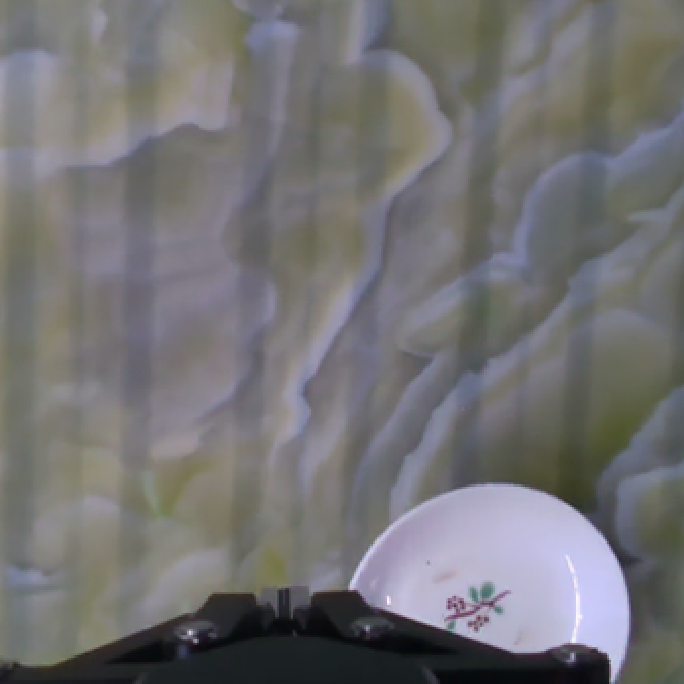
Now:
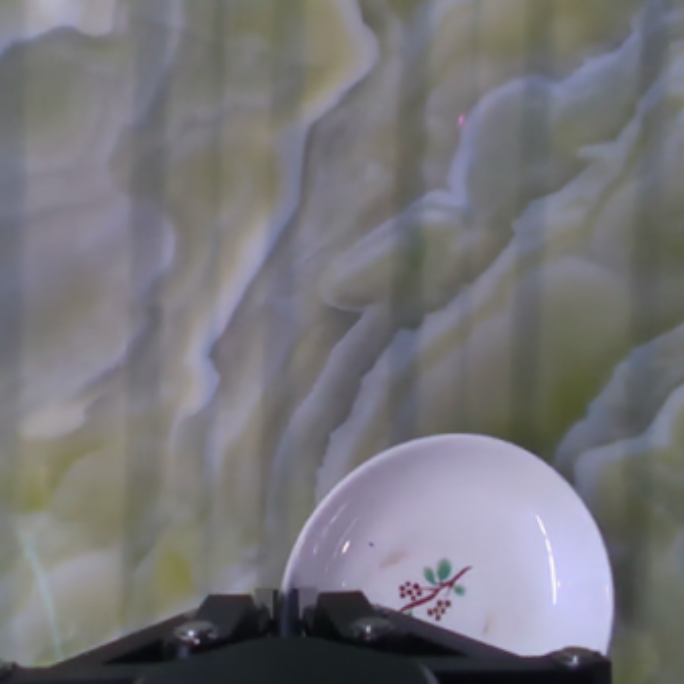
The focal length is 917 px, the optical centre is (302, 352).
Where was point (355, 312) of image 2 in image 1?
[426, 357]
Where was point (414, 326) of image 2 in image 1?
[478, 369]
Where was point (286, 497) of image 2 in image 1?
[364, 511]
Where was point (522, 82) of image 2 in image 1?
[579, 157]
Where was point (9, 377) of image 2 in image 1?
[141, 410]
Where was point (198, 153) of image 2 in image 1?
[296, 225]
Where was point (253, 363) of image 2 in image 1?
[339, 399]
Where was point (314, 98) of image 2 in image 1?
[395, 176]
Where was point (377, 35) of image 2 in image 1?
[451, 121]
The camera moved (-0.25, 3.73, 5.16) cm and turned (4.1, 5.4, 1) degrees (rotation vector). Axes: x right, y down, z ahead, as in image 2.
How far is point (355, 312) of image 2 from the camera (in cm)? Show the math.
Match in image 1: (426, 357)
Lens distortion: small
Without the rotation = (426, 357) rotated by (-4.1, -5.4, -1) degrees = (340, 421)
Disparity in y = 421 − 312 = 109 px
Pixels from centre = 421 − 352 = 69 px
Depth = (focal length × move down − pixels from centre × move ahead) / disparity = (917 × 3.73 − 69 × 5.16) / 109 = (3420.41 − 356.04) / 109 = 3064.37 / 109 = 28.1 cm
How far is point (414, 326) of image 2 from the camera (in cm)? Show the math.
Match in image 1: (478, 369)
Lens distortion: small
Without the rotation = (478, 369) rotated by (-4.1, -5.4, -1) degrees = (391, 432)
Disparity in y = 432 − 326 = 106 px
Pixels from centre = 432 − 352 = 80 px
Depth = (focal length × move down − pixels from centre × move ahead) / disparity = (917 × 3.73 − 80 × 5.16) / 106 = (3420.41 − 412.8) / 106 = 3007.61 / 106 = 28.4 cm
